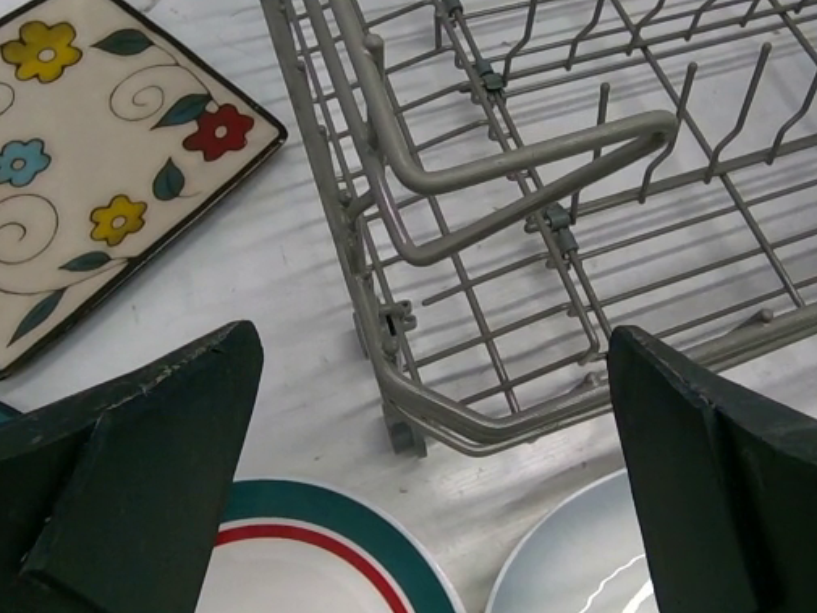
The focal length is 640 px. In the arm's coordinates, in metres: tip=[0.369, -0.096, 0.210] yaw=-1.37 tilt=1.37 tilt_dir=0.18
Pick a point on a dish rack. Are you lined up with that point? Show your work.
Dish rack: at (741, 34)
Spot straight below the gripper: (426, 394)
Offset right in the picture ≈ 0.222 m
Offset up in the picture ≈ 0.304 m
Picture right, in the arm's axes = (cos(yaw), sin(yaw)) = (cos(-1.37), sin(-1.37)) = (0.199, -0.980)
Picture up, in the arm's axes = (-sin(yaw), cos(yaw)) = (0.980, 0.199)
Move = offset right × picture right + offset up × picture up = 0.222 × (0.199, -0.980) + 0.304 × (0.980, 0.199) = (0.342, -0.157) m
New position = tip + move = (0.369, -0.096) + (0.342, -0.157) = (0.711, -0.253) m
Distance to move = √(0.342² + (-0.157)²) = 0.376 m
Lined up (within 0.02 m)? 0.376 ≥ 0.02, so no
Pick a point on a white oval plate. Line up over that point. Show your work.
White oval plate: at (313, 571)
Spot straight below the gripper: (426, 394)
Offset right in the picture ≈ -0.049 m
Offset up in the picture ≈ -0.044 m
Picture right, in the arm's axes = (cos(yaw), sin(yaw)) = (cos(-1.37), sin(-1.37)) = (0.199, -0.980)
Picture up, in the arm's axes = (-sin(yaw), cos(yaw)) = (0.980, 0.199)
Move = offset right × picture right + offset up × picture up = -0.049 × (0.199, -0.980) + (-0.044) × (0.980, 0.199) = (-0.053, 0.039) m
New position = tip + move = (0.369, -0.096) + (-0.053, 0.039) = (0.316, -0.057) m
Distance to move = √((-0.053)² + 0.039²) = 0.066 m
Lined up to begin with (within 0.02 m)? 0.066 ≥ 0.02, so no
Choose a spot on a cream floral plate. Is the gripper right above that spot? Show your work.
Cream floral plate: at (97, 138)
Spot straight below the gripper: (426, 394)
Offset right in the picture ≈ -0.207 m
Offset up in the picture ≈ 0.198 m
Picture right, in the arm's axes = (cos(yaw), sin(yaw)) = (cos(-1.37), sin(-1.37)) = (0.199, -0.980)
Picture up, in the arm's axes = (-sin(yaw), cos(yaw)) = (0.980, 0.199)
Move = offset right × picture right + offset up × picture up = -0.207 × (0.199, -0.980) + 0.198 × (0.980, 0.199) = (0.153, 0.242) m
New position = tip + move = (0.369, -0.096) + (0.153, 0.242) = (0.522, 0.146) m
Distance to move = √(0.153² + 0.242²) = 0.286 m
Lined up (within 0.02 m)? 0.286 ≥ 0.02, so no
